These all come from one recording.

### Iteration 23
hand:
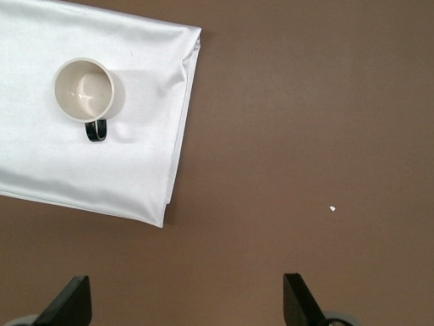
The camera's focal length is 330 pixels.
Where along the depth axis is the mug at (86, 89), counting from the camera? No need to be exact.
22 inches

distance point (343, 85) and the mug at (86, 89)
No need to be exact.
18 inches

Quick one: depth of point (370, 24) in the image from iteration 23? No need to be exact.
22 inches


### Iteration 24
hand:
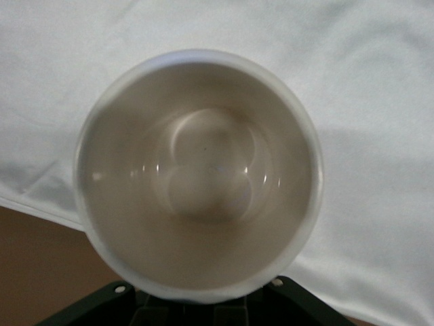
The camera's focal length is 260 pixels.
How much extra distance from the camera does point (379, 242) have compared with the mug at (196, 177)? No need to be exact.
3 inches


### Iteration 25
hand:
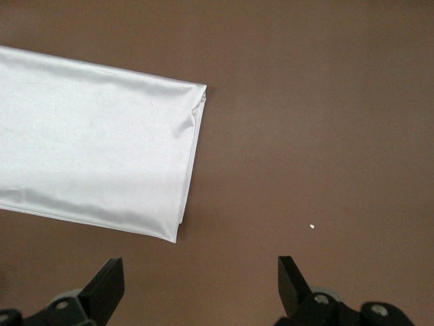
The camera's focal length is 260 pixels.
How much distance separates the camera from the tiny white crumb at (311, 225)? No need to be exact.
23 inches

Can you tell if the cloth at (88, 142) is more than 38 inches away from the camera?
no

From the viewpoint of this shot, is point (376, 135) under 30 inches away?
yes

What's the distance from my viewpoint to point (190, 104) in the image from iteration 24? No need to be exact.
6 inches

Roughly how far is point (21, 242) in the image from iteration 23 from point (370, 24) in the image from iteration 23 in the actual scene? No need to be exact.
29 inches

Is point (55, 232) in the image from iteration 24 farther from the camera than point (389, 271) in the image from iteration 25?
no

